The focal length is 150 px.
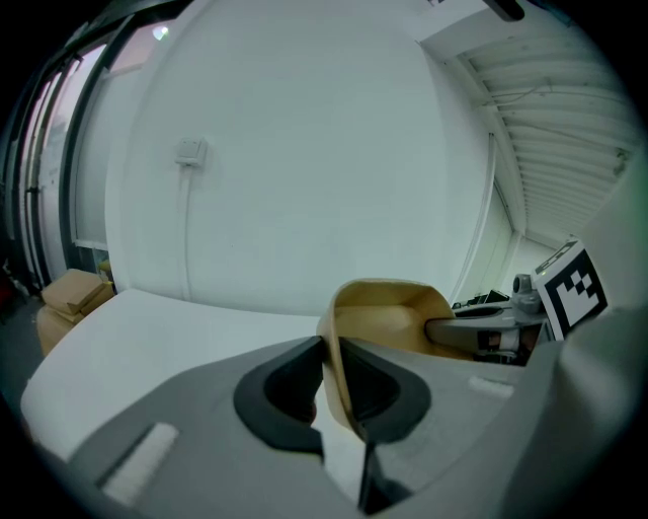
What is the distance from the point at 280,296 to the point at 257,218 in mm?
306

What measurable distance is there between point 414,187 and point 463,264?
100.2 centimetres

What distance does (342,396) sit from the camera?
0.077 m

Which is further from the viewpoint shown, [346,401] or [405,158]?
[405,158]

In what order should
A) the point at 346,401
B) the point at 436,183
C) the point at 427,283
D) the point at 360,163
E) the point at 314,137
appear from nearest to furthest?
the point at 346,401 → the point at 314,137 → the point at 360,163 → the point at 436,183 → the point at 427,283

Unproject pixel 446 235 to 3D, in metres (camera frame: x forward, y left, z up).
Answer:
(0.832, -0.782, 0.165)

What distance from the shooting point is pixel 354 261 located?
0.645 metres

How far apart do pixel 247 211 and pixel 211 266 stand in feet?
0.745

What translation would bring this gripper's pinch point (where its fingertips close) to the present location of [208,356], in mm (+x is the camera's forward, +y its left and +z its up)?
(170, 292, -178)

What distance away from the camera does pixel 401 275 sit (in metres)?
0.789

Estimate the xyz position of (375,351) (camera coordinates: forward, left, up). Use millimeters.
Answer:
(82, -30, -55)

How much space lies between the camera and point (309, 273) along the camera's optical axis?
58.9cm

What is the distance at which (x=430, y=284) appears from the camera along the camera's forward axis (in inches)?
37.35

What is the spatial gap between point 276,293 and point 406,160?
2.588 feet

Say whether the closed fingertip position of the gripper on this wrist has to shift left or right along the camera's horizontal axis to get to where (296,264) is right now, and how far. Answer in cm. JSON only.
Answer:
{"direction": "left", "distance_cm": 11.6}

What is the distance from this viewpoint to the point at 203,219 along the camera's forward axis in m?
0.396

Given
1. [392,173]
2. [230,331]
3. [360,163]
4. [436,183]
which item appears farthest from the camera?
[436,183]

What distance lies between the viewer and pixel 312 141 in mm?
422

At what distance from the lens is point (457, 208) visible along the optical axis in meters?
0.792

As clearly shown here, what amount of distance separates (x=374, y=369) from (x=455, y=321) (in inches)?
5.65

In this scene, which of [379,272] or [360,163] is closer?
[360,163]

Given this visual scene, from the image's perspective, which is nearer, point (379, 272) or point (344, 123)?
point (344, 123)

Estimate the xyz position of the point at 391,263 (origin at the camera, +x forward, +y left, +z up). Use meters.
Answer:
(0.726, -0.329, -0.010)

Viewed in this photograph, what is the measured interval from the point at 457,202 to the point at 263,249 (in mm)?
1156

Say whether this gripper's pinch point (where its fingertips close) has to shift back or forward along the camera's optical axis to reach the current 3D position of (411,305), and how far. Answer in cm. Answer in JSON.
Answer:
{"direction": "forward", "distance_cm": 6.1}

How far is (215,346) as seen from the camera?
31.4cm

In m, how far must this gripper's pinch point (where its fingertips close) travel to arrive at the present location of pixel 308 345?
0.026
